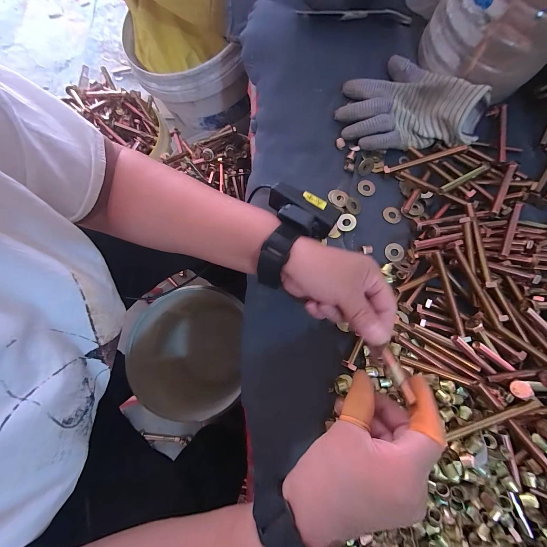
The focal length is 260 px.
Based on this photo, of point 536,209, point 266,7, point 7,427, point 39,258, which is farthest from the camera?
point 266,7

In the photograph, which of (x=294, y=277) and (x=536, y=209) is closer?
(x=294, y=277)

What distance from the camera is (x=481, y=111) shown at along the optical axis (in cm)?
36.8

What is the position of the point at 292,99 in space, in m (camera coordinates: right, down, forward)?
(0.028, -0.251, 0.373)

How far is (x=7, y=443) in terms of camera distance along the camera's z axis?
17.3 cm

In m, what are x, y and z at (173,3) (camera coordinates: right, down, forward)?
(-0.189, -0.510, 0.489)

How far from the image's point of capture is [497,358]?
28.2 cm

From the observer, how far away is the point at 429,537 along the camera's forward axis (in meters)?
0.237

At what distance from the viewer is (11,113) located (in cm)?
18.4

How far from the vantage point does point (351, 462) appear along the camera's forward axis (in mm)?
174

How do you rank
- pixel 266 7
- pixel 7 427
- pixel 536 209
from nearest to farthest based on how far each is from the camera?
pixel 7 427, pixel 536 209, pixel 266 7

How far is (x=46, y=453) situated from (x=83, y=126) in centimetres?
27.9

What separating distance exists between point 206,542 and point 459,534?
231mm

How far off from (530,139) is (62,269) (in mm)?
624

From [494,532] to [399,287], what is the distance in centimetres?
24.8

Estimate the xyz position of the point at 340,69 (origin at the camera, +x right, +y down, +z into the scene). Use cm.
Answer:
(9.6, -29.2, 36.9)

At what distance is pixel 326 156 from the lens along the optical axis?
37.0cm

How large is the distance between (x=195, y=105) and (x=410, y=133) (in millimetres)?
460

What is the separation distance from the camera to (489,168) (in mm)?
361

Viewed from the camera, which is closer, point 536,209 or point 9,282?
point 9,282

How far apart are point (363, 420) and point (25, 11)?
1.716m

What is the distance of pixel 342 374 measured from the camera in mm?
296

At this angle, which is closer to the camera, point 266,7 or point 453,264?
point 453,264
